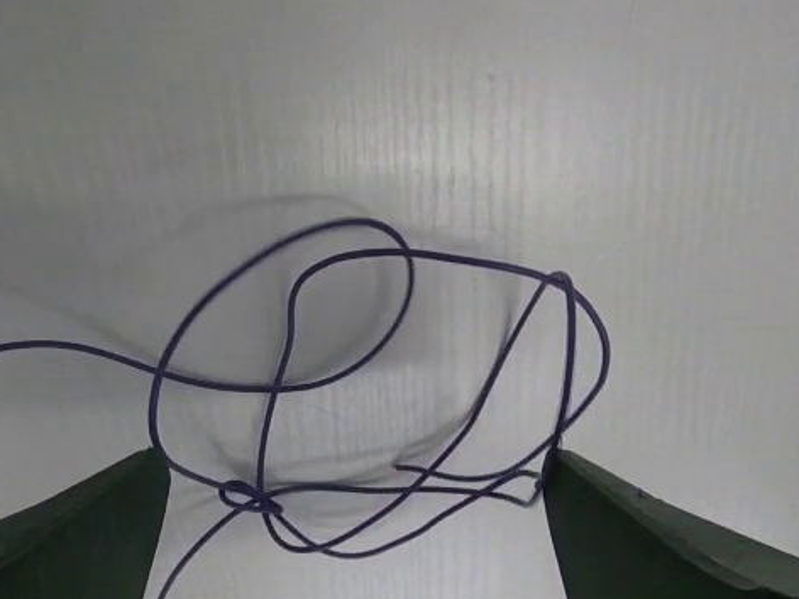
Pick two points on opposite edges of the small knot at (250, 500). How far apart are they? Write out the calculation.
Real size ≈ 2.0 cm
Edges: (222, 487), (278, 513)
Apparent size = √((278 − 222)² + (513 − 487)²) = 62 px
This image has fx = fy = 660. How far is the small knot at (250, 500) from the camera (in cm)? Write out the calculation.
Depth = focal length × real size / apparent size = 660 × 2.0 / 62 = 21.3 cm
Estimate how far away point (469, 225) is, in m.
0.188
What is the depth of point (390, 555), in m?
0.225
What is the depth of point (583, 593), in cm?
12.1
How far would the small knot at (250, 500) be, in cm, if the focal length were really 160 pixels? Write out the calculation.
Depth = focal length × real size / apparent size = 160 × 2.0 / 62 = 5.2 cm
